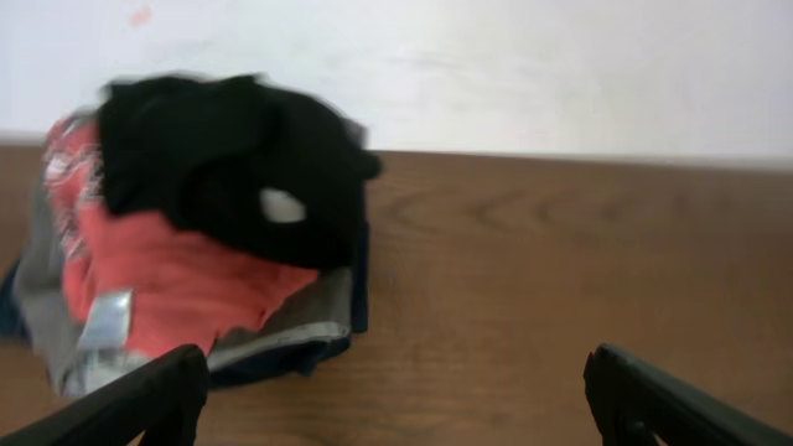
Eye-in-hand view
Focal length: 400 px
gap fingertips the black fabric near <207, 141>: 0.210 meters
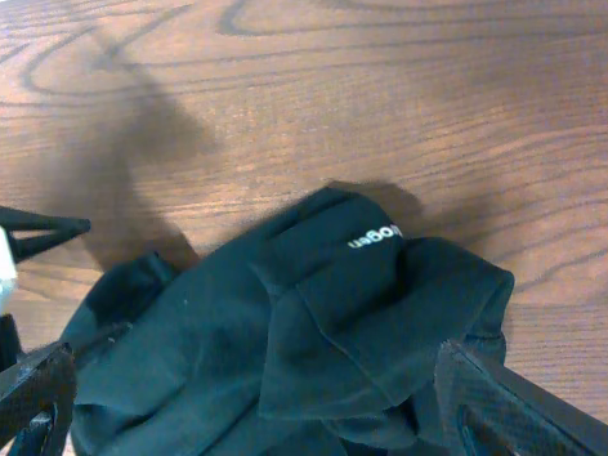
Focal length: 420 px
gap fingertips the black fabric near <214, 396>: 0.227 meters
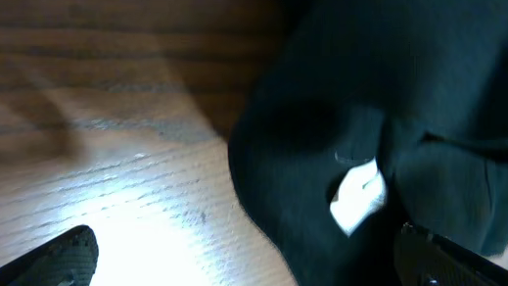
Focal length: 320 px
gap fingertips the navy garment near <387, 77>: 0.088 meters
